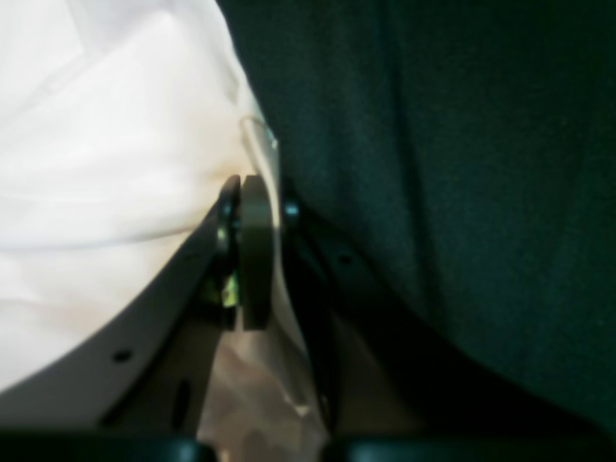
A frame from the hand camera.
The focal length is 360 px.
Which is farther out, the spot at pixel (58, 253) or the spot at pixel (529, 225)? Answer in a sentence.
That's the spot at pixel (529, 225).
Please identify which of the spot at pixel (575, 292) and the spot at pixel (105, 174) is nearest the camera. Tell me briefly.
Closer: the spot at pixel (105, 174)
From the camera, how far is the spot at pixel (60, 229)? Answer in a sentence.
The spot at pixel (60, 229) sits about 12.7 cm away.
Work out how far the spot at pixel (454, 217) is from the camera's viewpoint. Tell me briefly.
15.2 cm or so.
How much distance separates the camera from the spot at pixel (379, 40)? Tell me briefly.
Around 14.7 cm.
